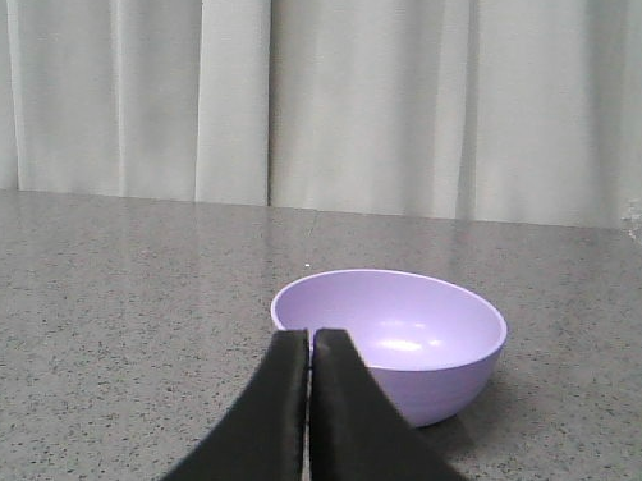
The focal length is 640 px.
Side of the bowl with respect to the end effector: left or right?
Confirmed: right.
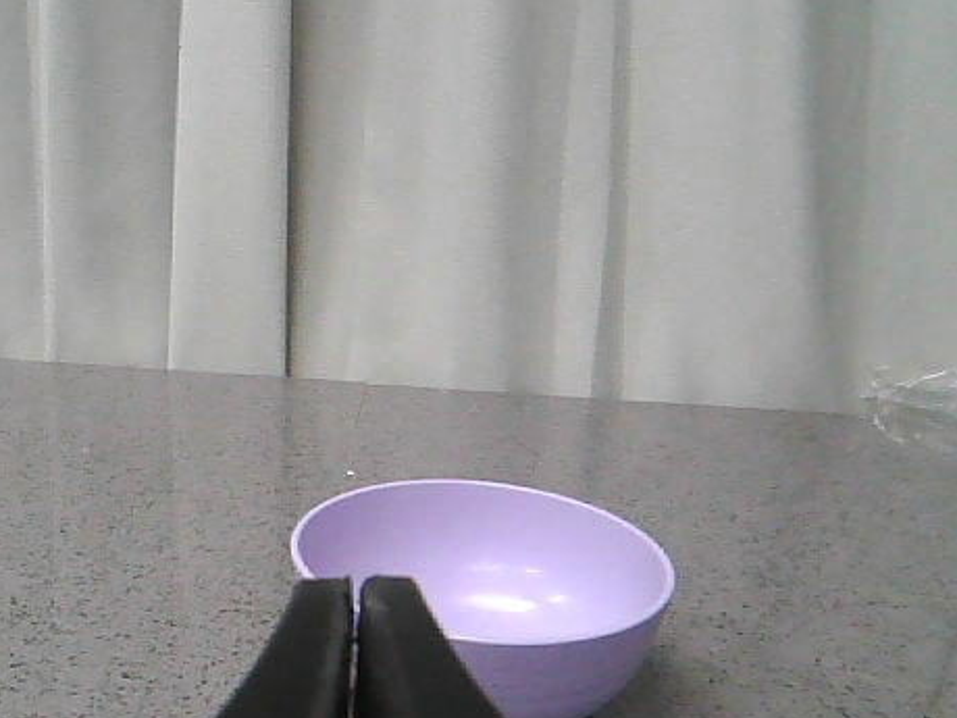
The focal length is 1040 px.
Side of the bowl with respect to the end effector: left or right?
Confirmed: right.
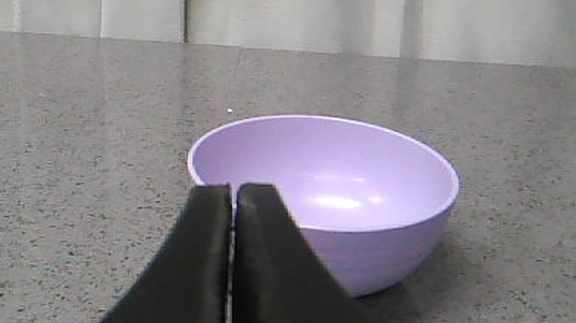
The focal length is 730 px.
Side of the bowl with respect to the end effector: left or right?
Confirmed: right.
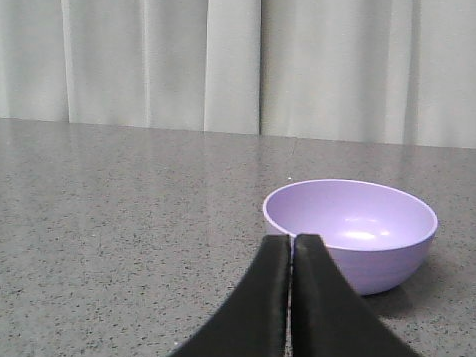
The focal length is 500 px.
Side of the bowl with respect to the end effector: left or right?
Confirmed: right.
